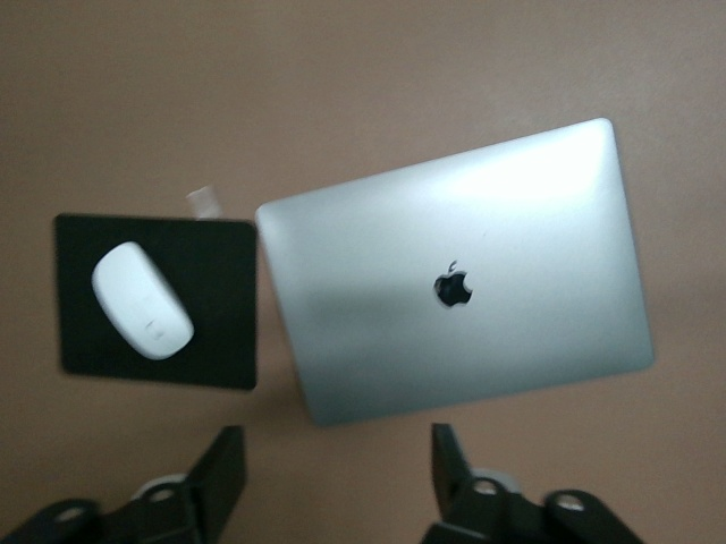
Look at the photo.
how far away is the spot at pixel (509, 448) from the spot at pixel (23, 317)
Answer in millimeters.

491mm

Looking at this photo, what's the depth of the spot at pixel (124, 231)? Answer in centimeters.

41.3cm

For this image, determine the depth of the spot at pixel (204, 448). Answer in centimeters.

43.3cm

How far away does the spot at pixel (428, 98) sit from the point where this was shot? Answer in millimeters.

366mm

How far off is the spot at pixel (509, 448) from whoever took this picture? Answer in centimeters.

39.5cm

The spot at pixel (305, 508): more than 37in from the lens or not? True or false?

False

